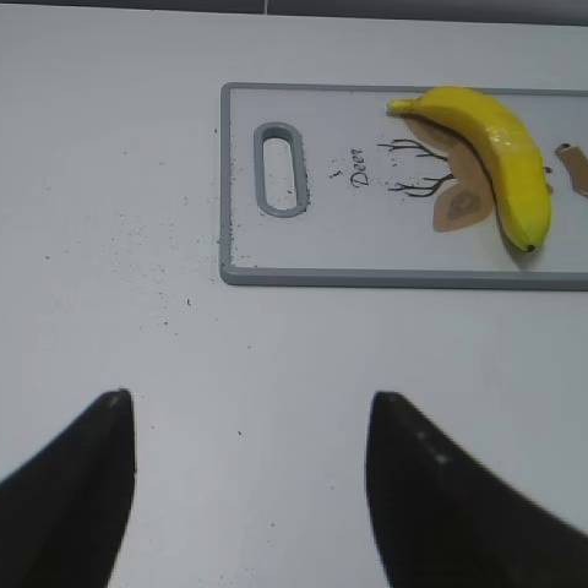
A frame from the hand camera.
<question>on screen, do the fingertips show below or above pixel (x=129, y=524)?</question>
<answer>above</answer>
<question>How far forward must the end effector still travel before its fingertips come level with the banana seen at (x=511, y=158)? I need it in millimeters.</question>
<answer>344 millimeters</answer>
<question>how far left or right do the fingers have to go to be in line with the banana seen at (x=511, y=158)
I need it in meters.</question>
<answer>right: 0.193 meters</answer>
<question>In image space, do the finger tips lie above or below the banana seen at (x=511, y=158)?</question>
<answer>below</answer>
